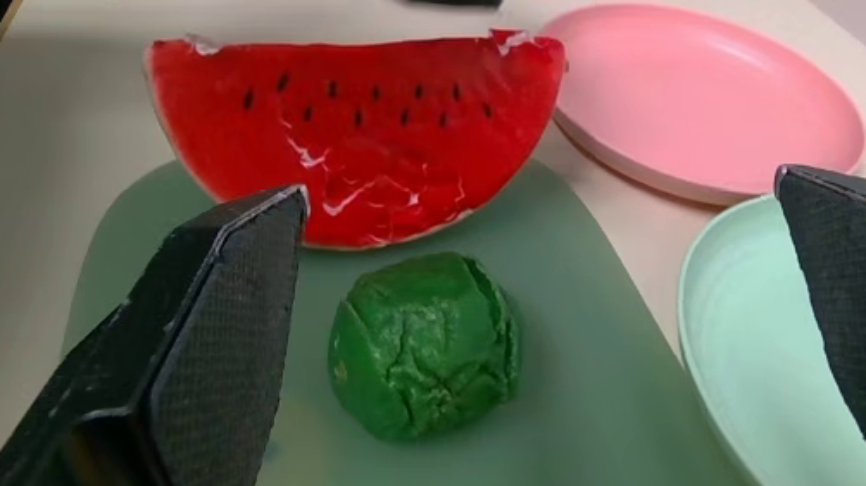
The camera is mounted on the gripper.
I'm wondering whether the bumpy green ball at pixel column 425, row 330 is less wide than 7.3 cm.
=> yes
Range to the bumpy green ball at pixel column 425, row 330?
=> About 19.2 cm.
